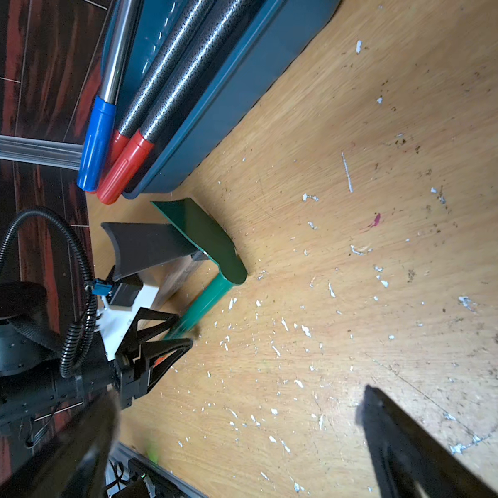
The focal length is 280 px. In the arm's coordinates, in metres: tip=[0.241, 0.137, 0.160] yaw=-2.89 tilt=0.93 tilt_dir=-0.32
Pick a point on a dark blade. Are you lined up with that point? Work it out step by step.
Dark blade: at (146, 250)
Spot straight below the gripper: (397, 321)
Offset right in the picture ≈ -0.204 m
Offset up in the picture ≈ 0.043 m
Picture right, in the arm's axes = (cos(yaw), sin(yaw)) = (cos(-2.89), sin(-2.89)) = (-0.969, -0.249)
Picture up, in the arm's axes = (-sin(yaw), cos(yaw)) = (0.249, -0.969)
Move = offset right × picture right + offset up × picture up = -0.204 × (-0.969, -0.249) + 0.043 × (0.249, -0.969) = (0.208, 0.009) m
Goal = tip + move = (0.241, 0.137) + (0.208, 0.009) = (0.449, 0.146) m
Length of the move = √(0.208² + 0.009²) = 0.208 m
Lined up (within 0.02 m)? 0.208 ≥ 0.02, so no
